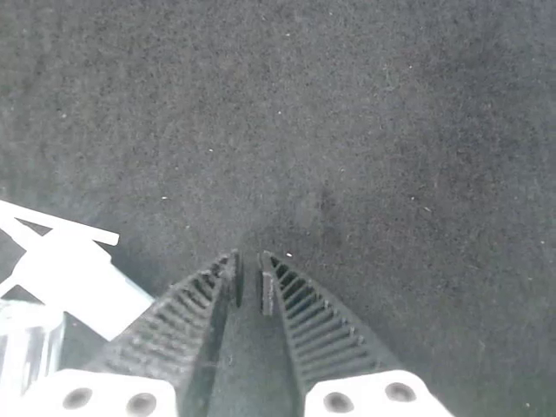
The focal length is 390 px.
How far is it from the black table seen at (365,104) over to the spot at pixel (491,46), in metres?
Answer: 0.061 m
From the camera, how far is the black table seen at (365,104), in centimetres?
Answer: 16.4 cm
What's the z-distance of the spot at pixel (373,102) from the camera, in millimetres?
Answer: 164 mm
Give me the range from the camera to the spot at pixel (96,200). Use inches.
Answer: 6.0 in
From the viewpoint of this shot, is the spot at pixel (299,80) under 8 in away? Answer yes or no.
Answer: yes
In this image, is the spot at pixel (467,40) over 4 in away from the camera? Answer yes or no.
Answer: yes
